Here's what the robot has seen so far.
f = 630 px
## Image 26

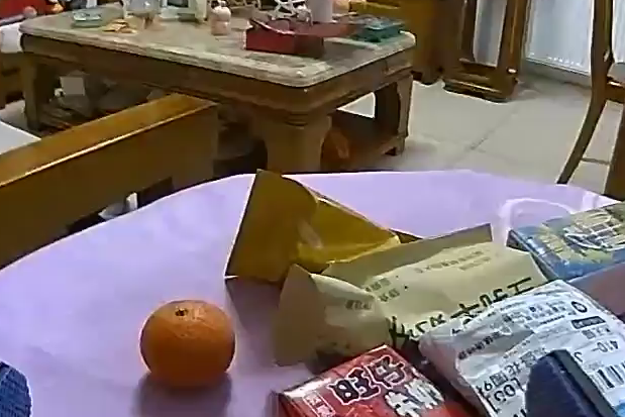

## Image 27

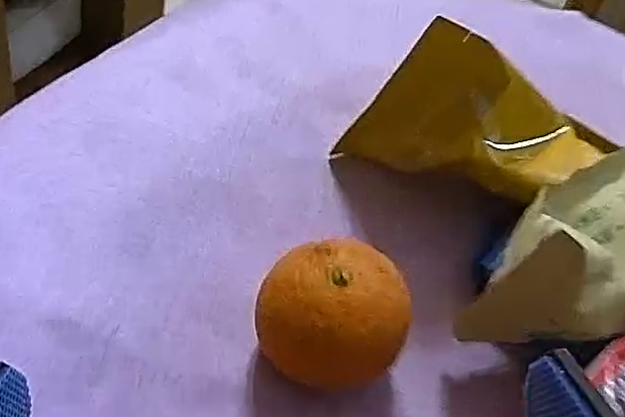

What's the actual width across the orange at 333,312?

Roughly 3.7 cm

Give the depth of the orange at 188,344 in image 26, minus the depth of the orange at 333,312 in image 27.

10.6 cm

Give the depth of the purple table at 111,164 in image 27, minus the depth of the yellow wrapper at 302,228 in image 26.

-10.9 cm

